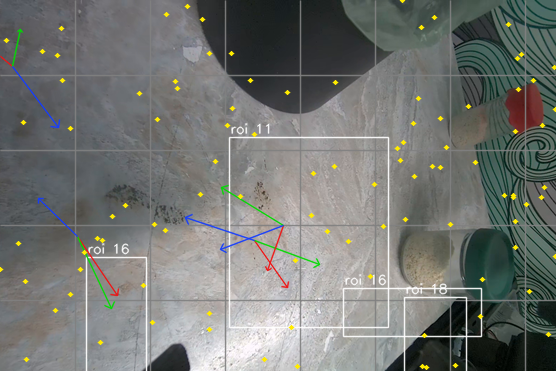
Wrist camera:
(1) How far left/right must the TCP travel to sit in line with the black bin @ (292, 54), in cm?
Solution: Approximately 1.0 cm to the left.
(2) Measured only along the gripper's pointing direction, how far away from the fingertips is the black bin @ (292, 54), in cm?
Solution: 16.7 cm along the approach axis.
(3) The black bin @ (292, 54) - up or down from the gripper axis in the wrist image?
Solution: The answer is up.
